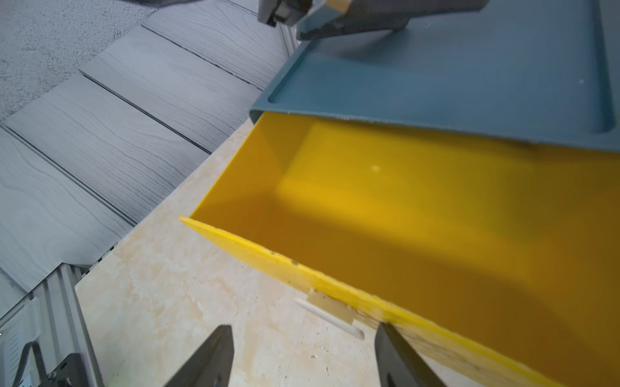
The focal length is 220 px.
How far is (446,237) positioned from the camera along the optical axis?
0.527ft

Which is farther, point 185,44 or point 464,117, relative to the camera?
point 185,44

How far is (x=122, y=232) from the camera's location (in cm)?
49.6

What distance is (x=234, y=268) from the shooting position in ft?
1.143

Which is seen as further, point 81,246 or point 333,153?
point 81,246

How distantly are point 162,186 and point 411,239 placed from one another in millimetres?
550

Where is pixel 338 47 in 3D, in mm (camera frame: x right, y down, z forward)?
(25, -112, 166)

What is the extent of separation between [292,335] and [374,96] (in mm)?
270

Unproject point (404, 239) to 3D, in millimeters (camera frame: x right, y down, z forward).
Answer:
(76, 25, 167)

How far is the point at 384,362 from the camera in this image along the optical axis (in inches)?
3.26

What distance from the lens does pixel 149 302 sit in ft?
1.174

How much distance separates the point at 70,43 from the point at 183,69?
6.64 inches

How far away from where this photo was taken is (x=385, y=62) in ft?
0.465

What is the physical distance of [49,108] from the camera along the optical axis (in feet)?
1.164

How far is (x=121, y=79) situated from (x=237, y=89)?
23.8 cm

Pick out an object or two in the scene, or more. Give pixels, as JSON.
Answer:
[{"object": "small white handle", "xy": [330, 315]}]

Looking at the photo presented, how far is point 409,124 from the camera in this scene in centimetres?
11.3
